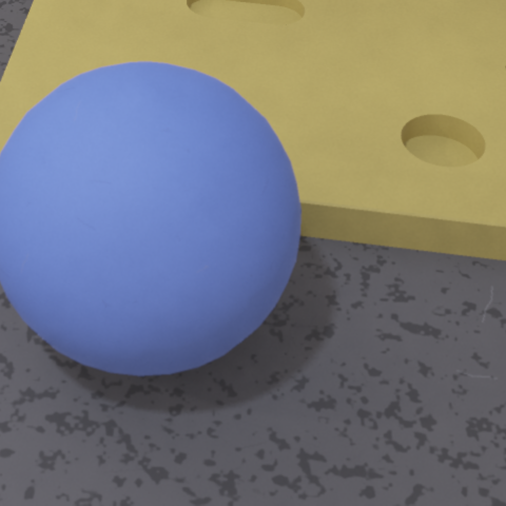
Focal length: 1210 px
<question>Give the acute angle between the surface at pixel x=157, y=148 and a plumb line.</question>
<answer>67°</answer>
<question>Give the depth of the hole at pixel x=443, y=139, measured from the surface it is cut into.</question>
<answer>0.7 centimeters</answer>
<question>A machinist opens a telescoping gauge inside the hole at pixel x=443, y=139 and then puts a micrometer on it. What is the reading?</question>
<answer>2.2 centimeters</answer>
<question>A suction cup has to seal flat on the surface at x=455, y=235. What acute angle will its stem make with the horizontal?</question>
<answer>0°</answer>
